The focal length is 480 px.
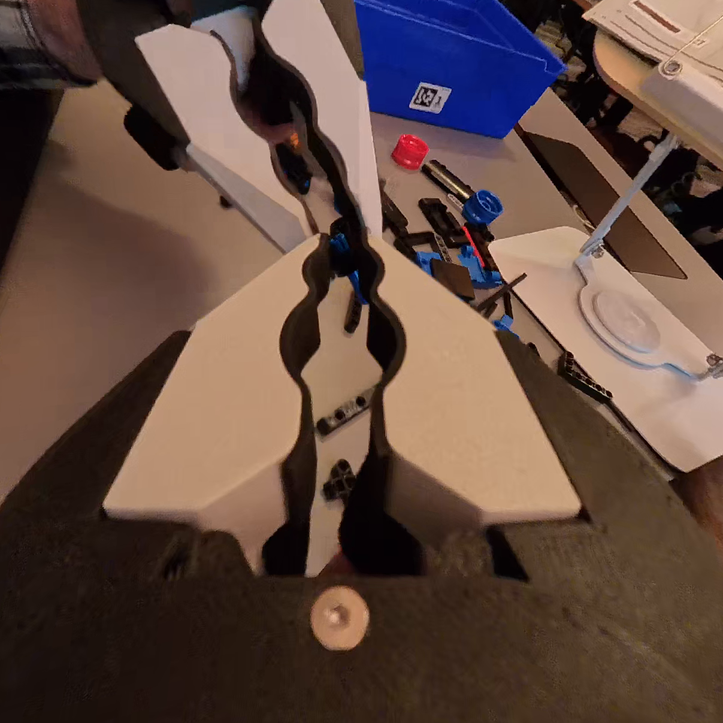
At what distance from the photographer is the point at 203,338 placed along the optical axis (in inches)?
3.59

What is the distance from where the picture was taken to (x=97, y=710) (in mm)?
48

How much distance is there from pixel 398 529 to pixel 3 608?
190mm

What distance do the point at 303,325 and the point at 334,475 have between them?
0.159 meters

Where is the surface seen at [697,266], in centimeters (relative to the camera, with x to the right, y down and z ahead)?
(38.4, -11.5, 55.6)

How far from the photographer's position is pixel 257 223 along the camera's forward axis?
156 millimetres

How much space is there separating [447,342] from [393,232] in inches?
12.01

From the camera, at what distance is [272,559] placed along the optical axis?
0.723 ft

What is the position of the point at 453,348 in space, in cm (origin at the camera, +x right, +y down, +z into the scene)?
(1.7, -0.3, 9.1)

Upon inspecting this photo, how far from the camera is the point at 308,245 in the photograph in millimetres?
118

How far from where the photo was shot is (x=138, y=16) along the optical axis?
13.9 centimetres

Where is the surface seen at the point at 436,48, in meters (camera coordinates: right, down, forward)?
(0.073, -0.308, 0.429)

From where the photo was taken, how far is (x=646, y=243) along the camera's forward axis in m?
0.541

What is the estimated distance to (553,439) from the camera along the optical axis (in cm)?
7.7

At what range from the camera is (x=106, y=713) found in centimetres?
4.8

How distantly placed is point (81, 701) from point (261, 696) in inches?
0.64
